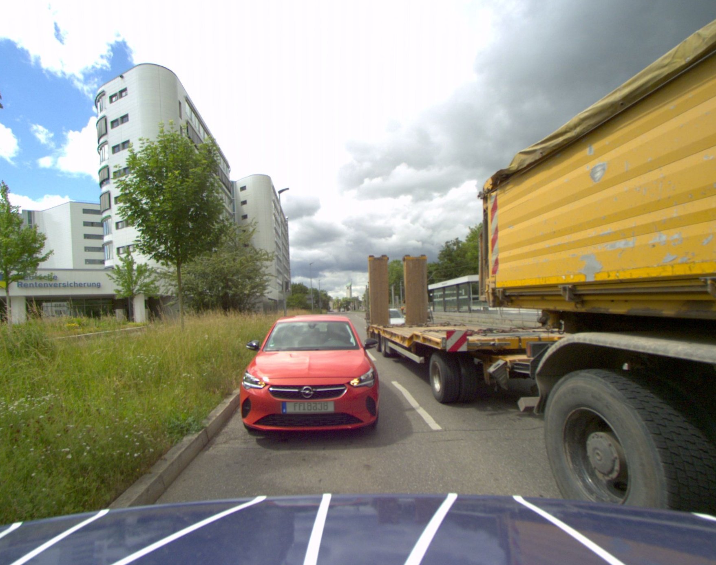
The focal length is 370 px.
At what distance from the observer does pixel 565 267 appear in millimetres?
2512

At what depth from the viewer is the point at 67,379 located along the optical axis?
5.57 meters

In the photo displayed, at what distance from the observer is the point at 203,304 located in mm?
20938

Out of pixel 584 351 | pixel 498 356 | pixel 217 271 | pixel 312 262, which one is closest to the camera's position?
pixel 584 351

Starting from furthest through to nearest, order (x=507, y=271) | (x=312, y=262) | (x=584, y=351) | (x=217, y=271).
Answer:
(x=312, y=262), (x=217, y=271), (x=507, y=271), (x=584, y=351)

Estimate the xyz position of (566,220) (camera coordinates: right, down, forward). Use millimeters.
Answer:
(1298, -380, 2494)

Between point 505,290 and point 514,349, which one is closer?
point 505,290

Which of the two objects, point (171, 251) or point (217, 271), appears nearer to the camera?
point (171, 251)

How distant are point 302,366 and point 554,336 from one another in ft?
9.33

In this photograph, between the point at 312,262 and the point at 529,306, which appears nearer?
the point at 529,306

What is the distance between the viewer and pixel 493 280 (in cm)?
355

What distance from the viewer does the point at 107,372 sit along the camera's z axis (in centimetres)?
558

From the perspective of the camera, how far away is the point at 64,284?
32.2 metres

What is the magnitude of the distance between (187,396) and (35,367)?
112 inches

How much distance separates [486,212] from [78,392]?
19.4 ft

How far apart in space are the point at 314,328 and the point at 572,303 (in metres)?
3.91

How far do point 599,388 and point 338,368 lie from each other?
2.69 m

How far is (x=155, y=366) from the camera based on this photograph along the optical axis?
20.3 ft

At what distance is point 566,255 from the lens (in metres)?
2.49

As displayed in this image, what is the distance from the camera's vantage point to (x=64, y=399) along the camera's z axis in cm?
491

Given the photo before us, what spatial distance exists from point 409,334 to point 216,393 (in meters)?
5.51

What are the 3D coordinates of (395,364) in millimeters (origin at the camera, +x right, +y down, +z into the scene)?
(1028, 2351, 10482)

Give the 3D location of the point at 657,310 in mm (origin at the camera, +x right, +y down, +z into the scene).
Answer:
(1401, 143, 1873)
